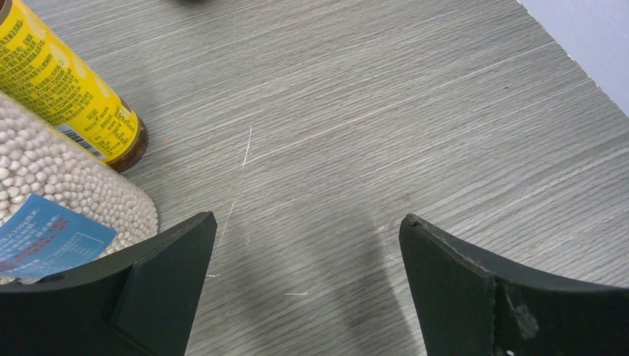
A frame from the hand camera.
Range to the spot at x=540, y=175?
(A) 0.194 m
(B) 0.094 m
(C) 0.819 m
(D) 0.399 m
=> (A) 0.194 m
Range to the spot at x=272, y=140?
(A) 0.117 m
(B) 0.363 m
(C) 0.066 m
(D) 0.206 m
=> (D) 0.206 m
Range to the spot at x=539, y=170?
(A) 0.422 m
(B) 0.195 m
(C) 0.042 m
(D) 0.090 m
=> (B) 0.195 m
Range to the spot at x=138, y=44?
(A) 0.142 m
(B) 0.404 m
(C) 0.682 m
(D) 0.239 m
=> (D) 0.239 m
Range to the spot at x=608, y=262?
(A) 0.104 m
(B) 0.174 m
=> (B) 0.174 m
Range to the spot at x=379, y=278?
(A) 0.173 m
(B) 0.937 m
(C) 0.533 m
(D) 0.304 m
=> (A) 0.173 m
